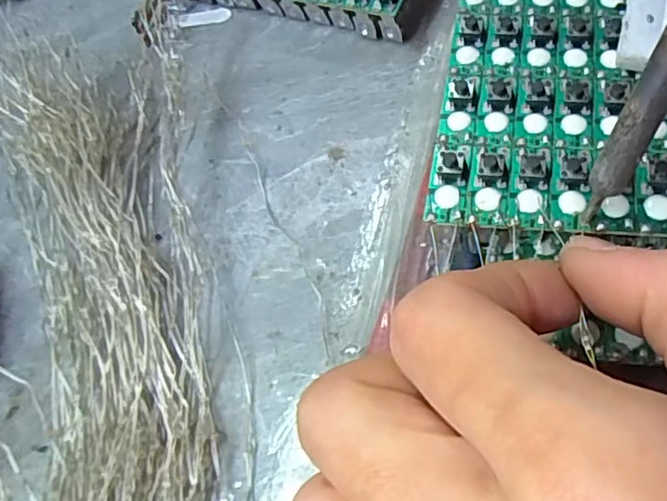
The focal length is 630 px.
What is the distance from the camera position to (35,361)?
0.612ft

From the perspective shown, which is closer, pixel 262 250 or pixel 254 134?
pixel 262 250

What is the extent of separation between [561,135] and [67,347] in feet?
0.43

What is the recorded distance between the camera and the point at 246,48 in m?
0.23

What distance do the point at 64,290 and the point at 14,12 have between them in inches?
5.25

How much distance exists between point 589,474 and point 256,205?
0.462 ft

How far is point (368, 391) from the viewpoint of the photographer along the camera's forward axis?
0.10 meters

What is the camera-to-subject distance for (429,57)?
20.5 centimetres

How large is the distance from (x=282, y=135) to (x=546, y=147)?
0.09 metres

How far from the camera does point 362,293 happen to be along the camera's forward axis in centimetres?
17.1

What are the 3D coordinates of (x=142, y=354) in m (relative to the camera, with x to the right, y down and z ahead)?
(-0.043, 0.024, 0.167)

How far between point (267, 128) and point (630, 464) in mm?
163

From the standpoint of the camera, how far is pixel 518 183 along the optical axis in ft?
0.45

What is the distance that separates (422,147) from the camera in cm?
18.8

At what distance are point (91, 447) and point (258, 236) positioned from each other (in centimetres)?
6.3

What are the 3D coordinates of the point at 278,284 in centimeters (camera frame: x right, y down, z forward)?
(-1.3, 0.9, 17.8)

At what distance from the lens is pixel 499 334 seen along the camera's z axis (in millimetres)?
89

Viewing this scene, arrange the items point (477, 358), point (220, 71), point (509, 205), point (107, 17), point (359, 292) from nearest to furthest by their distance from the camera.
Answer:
point (477, 358), point (509, 205), point (359, 292), point (220, 71), point (107, 17)

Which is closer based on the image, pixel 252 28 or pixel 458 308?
pixel 458 308

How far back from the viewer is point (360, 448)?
0.10 m

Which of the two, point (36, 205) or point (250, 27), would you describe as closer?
point (36, 205)

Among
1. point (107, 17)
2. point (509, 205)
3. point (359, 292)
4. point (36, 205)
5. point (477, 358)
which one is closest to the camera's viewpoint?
point (477, 358)

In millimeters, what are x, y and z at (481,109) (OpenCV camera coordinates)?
(37, -35, 151)
